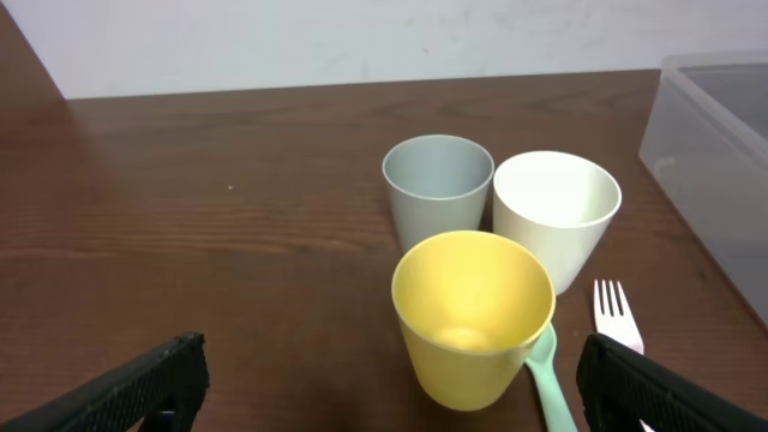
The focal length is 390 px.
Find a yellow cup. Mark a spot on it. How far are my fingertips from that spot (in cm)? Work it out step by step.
Where the fingertips would meet: at (382, 354), depth: about 9.5 cm
Yellow cup: at (473, 315), depth: about 24.9 cm
Ahead = object depth - fingertip depth = 24.9 - 9.5 = 15.4 cm
Right of the fingertips: about 5.6 cm
Down from the fingertips: about 2.9 cm
Straight-line distance = sqrt(ahead^2 + right^2 + down^2) = sqrt(15.4^2 + 5.6^2 + 2.9^2) = 16.6 cm
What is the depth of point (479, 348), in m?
0.251
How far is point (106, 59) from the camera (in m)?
0.572
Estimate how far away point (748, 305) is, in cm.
26.5
